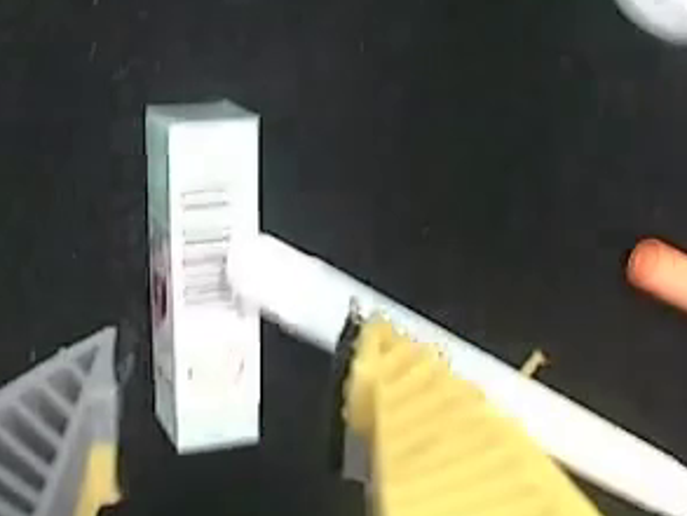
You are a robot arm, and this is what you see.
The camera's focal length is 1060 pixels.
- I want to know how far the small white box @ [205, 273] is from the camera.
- Roughly 185 millimeters.
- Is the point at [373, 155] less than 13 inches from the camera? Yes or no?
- yes
